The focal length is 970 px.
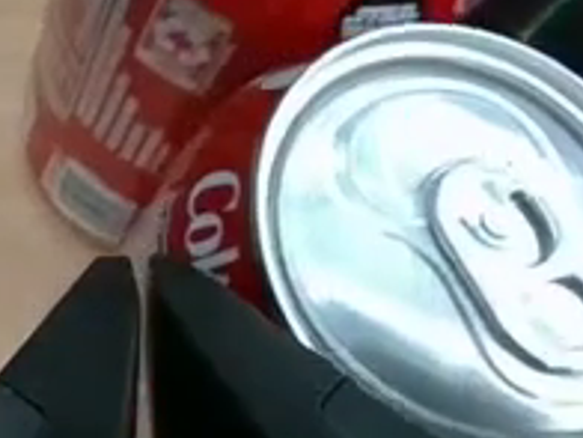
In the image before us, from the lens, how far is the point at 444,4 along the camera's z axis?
0.458ft

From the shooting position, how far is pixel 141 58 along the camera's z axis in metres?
0.150

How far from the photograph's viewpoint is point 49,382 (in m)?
0.073

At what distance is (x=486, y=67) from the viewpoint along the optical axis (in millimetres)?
128

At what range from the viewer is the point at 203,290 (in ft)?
0.314

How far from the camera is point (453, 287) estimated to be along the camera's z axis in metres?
0.112

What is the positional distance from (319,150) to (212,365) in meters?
0.041

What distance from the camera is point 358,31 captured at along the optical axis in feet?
0.443

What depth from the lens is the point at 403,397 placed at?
0.346ft

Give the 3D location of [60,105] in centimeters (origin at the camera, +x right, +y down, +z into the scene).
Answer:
(-4.5, -2.2, 18.3)

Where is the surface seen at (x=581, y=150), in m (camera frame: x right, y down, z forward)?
(0.035, -0.009, 0.130)

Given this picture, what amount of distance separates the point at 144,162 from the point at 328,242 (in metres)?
0.074

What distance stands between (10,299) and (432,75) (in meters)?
0.125

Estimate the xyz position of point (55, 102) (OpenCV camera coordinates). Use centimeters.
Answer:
(-4.7, -2.3, 18.6)

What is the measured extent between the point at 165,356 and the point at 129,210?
0.107 metres

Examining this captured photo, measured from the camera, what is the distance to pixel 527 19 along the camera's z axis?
18.4 centimetres

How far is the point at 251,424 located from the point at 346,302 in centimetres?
3.8
